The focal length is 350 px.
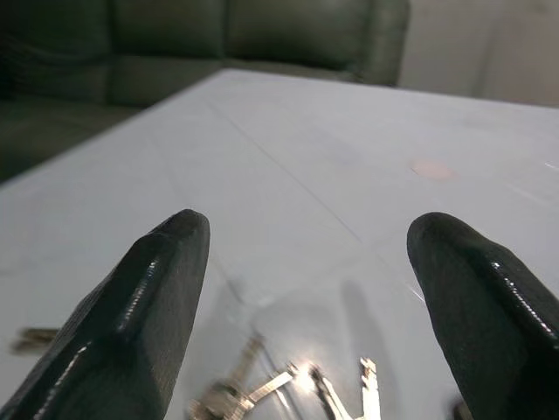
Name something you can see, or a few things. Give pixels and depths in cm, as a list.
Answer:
- keys (270, 387): 16.7 cm

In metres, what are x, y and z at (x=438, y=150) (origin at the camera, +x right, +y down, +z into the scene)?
(0.202, -0.068, 0.450)

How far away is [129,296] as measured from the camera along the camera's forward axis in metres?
0.06

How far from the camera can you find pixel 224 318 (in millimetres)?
200

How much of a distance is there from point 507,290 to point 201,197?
0.27m

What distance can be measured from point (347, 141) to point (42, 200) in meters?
0.33

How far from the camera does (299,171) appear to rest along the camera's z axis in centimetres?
36.7

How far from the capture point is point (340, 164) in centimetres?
39.0

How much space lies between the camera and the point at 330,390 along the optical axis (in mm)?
168

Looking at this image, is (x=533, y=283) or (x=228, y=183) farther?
(x=228, y=183)

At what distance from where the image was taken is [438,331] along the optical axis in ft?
0.29

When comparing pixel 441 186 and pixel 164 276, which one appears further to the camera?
pixel 441 186

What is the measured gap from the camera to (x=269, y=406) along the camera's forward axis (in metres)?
0.16

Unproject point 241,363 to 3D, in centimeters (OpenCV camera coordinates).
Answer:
(-1.9, 7.9, 17.7)

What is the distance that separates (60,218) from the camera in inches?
10.45

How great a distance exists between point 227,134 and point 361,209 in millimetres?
210

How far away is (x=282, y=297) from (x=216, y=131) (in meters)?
0.29

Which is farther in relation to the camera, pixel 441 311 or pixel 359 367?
pixel 359 367
